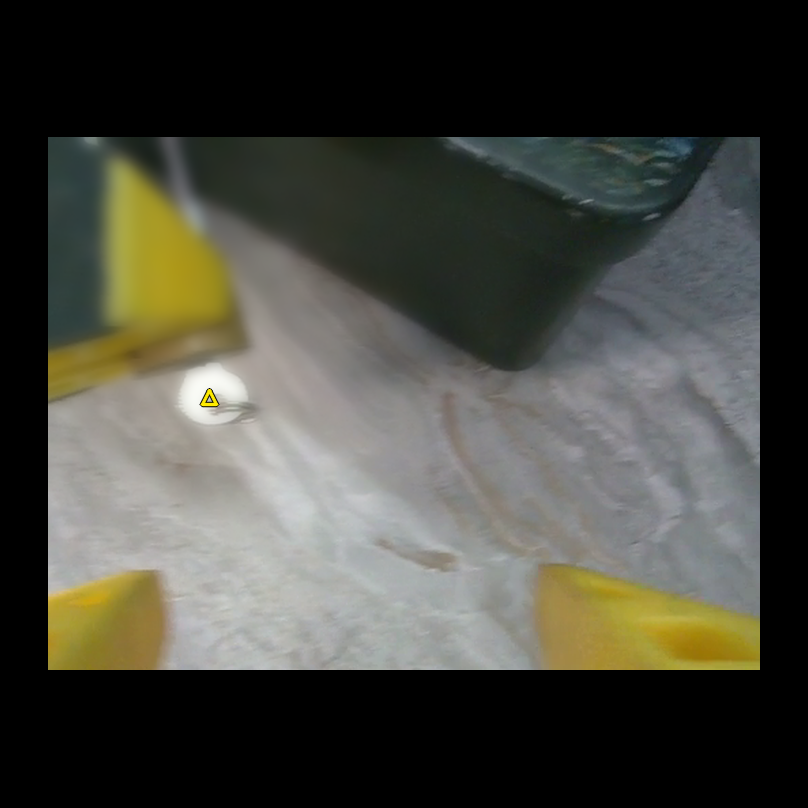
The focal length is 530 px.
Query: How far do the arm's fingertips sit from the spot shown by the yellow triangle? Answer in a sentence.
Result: From the fingertips, the distance to the spot shown by the yellow triangle comes to 0.096 meters.
